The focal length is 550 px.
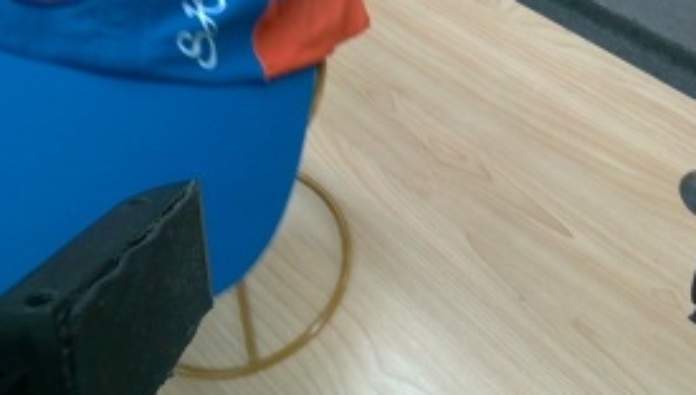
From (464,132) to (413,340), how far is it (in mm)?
174

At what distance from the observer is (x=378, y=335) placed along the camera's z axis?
351 mm

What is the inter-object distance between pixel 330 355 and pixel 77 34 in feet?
0.806

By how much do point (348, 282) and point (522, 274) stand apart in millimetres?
118

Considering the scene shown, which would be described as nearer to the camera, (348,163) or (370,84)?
(348,163)

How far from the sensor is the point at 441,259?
0.375m

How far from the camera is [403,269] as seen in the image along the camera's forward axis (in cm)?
37.3

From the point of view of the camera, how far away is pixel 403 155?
0.424 metres

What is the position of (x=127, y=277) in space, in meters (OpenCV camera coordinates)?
(-0.027, 0.010, 0.072)

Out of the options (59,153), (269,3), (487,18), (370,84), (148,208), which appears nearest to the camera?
(148,208)

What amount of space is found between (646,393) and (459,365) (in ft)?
0.373

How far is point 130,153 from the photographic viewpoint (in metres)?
0.164

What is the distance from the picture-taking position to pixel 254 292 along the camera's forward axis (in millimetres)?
372

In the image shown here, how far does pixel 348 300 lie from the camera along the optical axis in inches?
14.34

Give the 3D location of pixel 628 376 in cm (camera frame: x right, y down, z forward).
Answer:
(17.2, 11.0, 32.6)

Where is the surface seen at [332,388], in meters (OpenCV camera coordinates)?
(-0.008, 0.113, 0.336)

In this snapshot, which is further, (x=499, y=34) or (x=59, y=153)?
(x=499, y=34)

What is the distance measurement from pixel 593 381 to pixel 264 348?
0.202 m

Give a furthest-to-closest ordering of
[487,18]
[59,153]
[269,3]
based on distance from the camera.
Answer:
[487,18] > [269,3] > [59,153]

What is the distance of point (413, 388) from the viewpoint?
333mm

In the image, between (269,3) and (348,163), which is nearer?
(269,3)

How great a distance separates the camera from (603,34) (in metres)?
1.369

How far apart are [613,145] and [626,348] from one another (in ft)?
0.538
